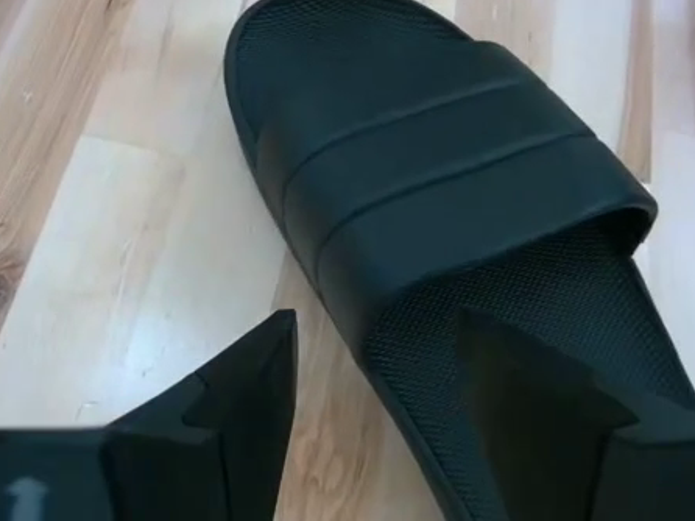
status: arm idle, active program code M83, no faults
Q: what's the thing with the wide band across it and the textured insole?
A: It's a slide sandal.
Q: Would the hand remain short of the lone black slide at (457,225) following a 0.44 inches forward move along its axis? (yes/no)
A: yes
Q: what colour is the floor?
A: light wood tan
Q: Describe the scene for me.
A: A dark open-toed slide sandal lies on a light wood-plank surface, running diagonally across the view. Two dark gripper fingers come in from the bottom edge, and the right one overlaps the sandal.
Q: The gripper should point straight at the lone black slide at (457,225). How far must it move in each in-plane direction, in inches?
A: right: 0.8 inches, then up: 0.7 inches
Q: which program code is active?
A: M83
